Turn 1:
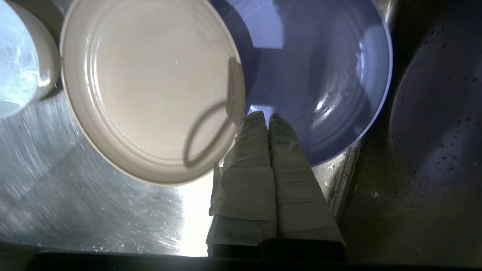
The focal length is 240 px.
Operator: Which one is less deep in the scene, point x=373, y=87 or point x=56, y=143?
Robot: point x=373, y=87
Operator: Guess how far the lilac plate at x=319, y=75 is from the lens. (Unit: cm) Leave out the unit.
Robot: 25.8
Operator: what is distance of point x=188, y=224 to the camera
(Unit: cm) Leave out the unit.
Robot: 31.3
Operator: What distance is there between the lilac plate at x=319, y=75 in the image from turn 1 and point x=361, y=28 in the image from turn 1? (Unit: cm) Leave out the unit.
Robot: 5.8
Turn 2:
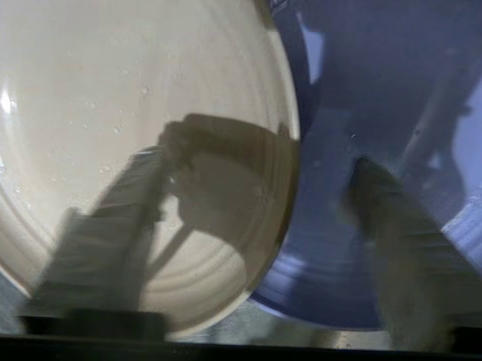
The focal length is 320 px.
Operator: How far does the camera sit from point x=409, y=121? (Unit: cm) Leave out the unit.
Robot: 16.1
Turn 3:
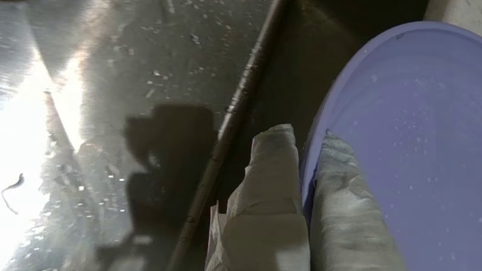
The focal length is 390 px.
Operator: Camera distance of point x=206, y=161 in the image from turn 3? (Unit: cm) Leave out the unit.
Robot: 36.6
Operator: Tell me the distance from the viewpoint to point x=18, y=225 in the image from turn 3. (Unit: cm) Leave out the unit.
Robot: 30.7
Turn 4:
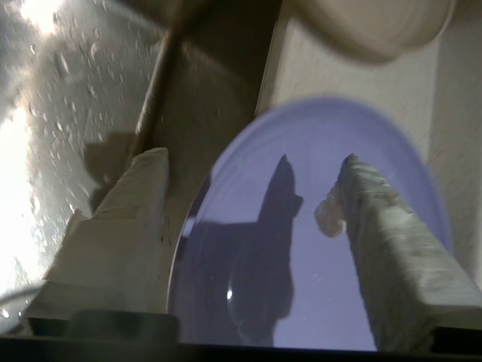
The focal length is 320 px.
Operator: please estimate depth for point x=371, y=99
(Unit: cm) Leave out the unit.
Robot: 23.5
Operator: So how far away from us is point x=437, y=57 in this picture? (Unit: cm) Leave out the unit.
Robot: 28.6
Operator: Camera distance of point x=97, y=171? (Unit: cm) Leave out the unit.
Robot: 33.2
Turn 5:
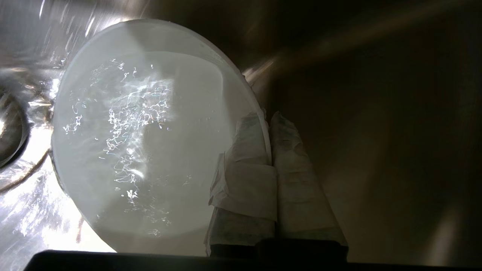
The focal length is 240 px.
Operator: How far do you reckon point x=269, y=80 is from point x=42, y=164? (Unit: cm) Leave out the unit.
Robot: 21.8
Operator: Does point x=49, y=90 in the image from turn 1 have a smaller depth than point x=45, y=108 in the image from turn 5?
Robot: No
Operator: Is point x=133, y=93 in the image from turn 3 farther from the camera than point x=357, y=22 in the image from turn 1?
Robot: Yes
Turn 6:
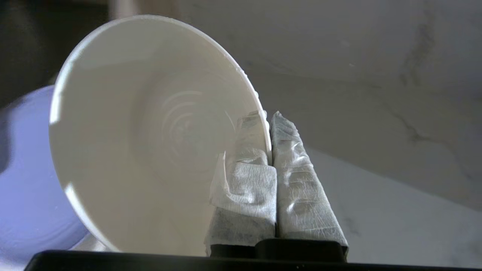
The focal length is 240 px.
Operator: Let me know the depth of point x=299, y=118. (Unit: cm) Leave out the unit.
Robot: 46.6
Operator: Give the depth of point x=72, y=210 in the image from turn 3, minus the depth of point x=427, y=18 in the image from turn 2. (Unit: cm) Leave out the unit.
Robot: 17.7
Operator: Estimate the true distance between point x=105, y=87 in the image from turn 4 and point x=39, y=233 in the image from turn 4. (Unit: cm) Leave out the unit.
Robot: 16.6
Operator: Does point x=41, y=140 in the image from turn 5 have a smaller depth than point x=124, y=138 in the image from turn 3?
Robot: Yes
